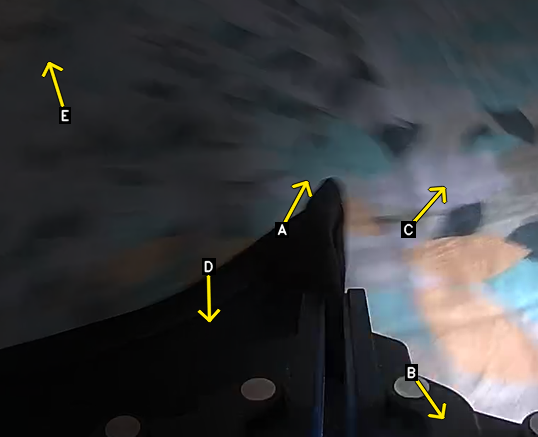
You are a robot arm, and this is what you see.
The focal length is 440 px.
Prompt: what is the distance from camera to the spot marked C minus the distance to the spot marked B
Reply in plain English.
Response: Along the viewing axis, the spot marked C lies beyond the spot marked B by 0.124 meters.

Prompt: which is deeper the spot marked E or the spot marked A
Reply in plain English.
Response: Comparing the spot marked E with the spot marked A, the object at greater depth is the spot marked E.

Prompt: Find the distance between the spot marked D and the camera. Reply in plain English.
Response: Seen from the camera, the spot marked D lies at a depth of 0.190 meters.

